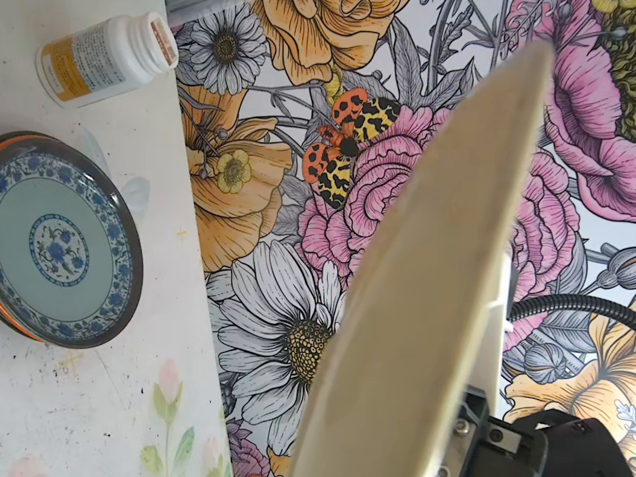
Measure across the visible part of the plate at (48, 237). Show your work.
Actual span ≈ 14.9 cm
Opposite edges: (50, 137), (50, 343)
Span in pixels = 343 − 137 = 206 px
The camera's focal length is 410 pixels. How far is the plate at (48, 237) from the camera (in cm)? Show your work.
Depth = focal length × actual span ÷ span in pixels = 410 × 14.9 ÷ 206 = 29.7 cm
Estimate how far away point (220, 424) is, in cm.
57.2
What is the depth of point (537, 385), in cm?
54.8
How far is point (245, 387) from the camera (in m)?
0.661
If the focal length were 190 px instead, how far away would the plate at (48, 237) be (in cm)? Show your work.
Depth = focal length × actual span ÷ span in pixels = 190 × 14.9 ÷ 206 = 13.7 cm
